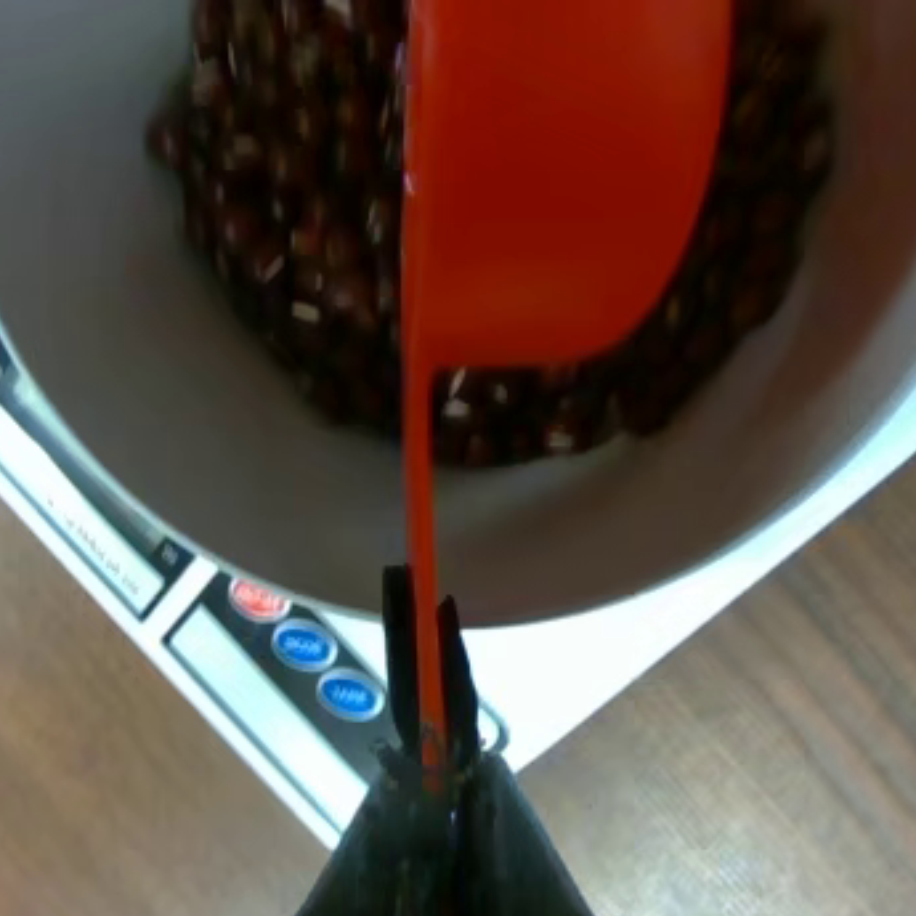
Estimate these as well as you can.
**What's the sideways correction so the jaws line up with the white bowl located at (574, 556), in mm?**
Looks like 16 mm to the right.

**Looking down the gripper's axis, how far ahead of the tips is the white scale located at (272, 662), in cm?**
8.4 cm forward.

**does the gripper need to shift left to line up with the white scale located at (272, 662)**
Yes.

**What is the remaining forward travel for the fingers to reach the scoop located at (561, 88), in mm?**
Close to 38 mm.

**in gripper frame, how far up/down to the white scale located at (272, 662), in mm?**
Go 46 mm down.

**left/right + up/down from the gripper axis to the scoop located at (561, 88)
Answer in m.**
You'd move 0.012 m to the right and 0.071 m up.

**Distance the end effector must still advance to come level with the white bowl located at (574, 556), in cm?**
3.2 cm or so.

